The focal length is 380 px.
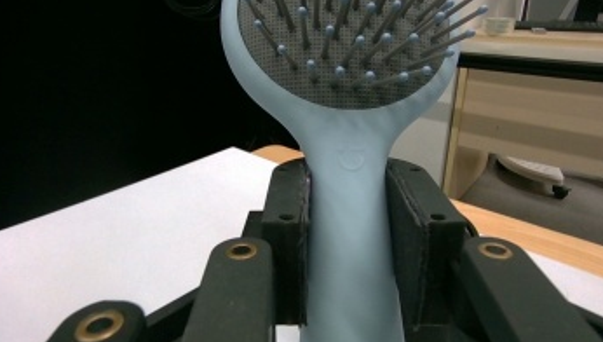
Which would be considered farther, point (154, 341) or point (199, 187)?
point (199, 187)

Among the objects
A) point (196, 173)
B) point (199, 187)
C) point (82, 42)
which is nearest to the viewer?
point (199, 187)

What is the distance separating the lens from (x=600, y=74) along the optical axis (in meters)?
0.855

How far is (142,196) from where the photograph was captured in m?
0.508

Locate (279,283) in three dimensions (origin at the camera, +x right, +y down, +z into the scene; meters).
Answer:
(-0.004, 0.022, 0.075)

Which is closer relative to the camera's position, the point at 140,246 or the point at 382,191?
the point at 382,191

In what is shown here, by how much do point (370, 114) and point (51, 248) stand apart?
43.7 centimetres

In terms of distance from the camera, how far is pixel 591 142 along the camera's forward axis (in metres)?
1.177

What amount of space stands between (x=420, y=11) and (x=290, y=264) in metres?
0.063

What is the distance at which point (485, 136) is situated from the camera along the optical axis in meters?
1.399

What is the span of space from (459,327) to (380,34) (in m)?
0.062

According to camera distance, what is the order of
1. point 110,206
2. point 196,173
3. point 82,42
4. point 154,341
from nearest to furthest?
point 154,341, point 110,206, point 196,173, point 82,42

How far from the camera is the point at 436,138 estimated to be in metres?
1.484

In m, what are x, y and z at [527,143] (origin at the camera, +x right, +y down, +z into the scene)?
(0.802, -0.096, 1.310)

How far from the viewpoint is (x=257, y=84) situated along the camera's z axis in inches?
3.50

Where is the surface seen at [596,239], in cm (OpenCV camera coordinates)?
(113.0, 26.4, 140.0)

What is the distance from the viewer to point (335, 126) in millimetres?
84

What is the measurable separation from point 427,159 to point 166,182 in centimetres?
122.4

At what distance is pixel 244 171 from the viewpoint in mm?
575

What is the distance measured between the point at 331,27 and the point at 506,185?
200.0 centimetres

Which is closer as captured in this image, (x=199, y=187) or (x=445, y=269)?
(x=445, y=269)

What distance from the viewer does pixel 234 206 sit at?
0.482m

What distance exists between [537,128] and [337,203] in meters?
1.440
